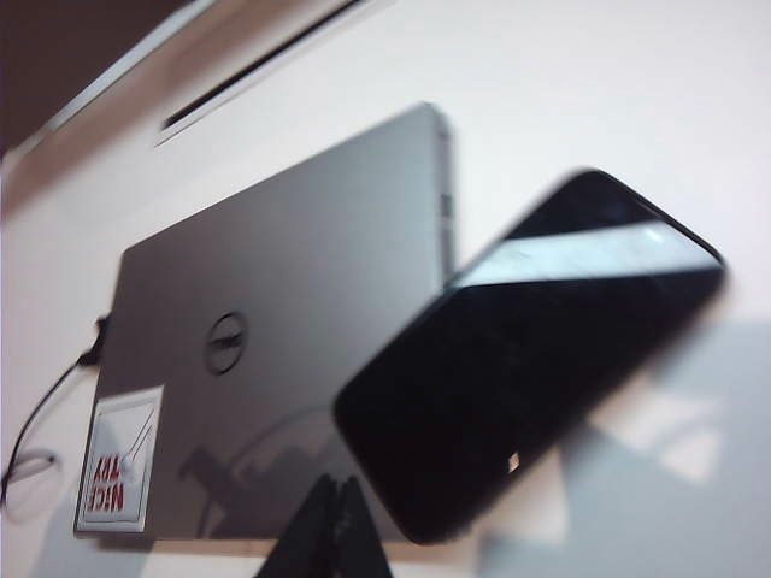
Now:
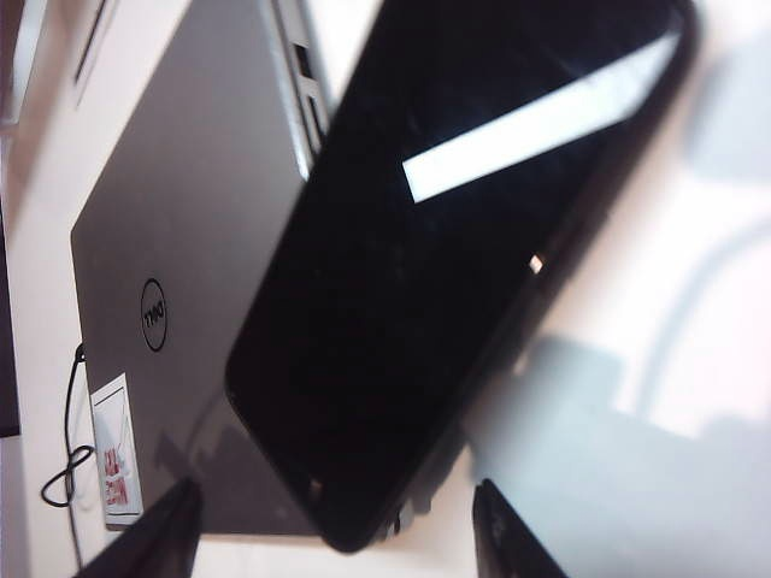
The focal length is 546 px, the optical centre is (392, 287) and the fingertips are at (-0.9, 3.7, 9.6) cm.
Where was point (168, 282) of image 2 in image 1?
[253, 320]
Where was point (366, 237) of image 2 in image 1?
[490, 331]
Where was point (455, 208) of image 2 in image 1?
[564, 329]
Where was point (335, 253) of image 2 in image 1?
[461, 336]
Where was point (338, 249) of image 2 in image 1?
[464, 334]
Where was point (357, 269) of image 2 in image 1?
[477, 350]
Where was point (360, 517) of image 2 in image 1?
[441, 517]
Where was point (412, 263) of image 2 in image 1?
[524, 356]
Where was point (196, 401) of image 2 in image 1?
[255, 425]
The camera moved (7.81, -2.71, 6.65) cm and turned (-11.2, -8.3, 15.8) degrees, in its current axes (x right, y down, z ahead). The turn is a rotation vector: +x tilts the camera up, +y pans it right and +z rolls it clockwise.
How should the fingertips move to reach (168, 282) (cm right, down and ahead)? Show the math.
In image 1: (253, 320)
Lens distortion: small
Corrected for the turn = (253, 320) rotated by (11.2, 8.3, -15.8) degrees = (333, 240)
Disparity in x = 333 - 168 = 165 px
Pixels from centre = 333 - 392 = -59 px
Depth = (focal length × move right - pixels from centre × move ahead) / disparity = (546 × 7.81 - (-59) × 6.65) / 165 = (4264.26 - (-392.35)) / 165 = 4656.61 / 165 = 28.2 cm
Right of the camera = (x - centre x) × depth / focal length = (168 - 392) × 28.2 / 546 = -11.6 cm
Down from the camera = (y - centre y) × depth / focal length = (282 - 287) × 28.2 / 546 = -0.3 cm
Offset = (right, down, depth) - fingertips = (-11.6, -0.3, 28.2) - (-0.9, 3.7, 9.6) = (-10.7, -4.0, 18.6) cm
If I closed now, would that point be between the fingertips? no
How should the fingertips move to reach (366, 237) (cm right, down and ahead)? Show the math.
In image 1: (490, 331)
Lens distortion: small
Corrected for the turn = (490, 331) rotated by (11.2, 8.3, -15.8) degrees = (569, 184)
Disparity in x = 569 - 366 = 203 px
Pixels from centre = 569 - 392 = 177 px
Depth = (focal length × move right - pixels from centre × move ahead) / disparity = (546 × 7.81 - 177 × 6.65) / 203 = (4264.26 - 1177.05) / 203 = 3087.21 / 203 = 15.2 cm
Right of the camera = (x - centre x) × depth / focal length = (366 - 392) × 15.2 / 546 = -0.7 cm
Down from the camera = (y - centre y) × depth / focal length = (237 - 287) × 15.2 / 546 = -1.4 cm
Offset = (right, down, depth) - fingertips = (-0.7, -1.4, 15.2) - (-0.9, 3.7, 9.6) = (0.2, -5.1, 5.6) cm
If I closed now, would that point be between the fingertips? no
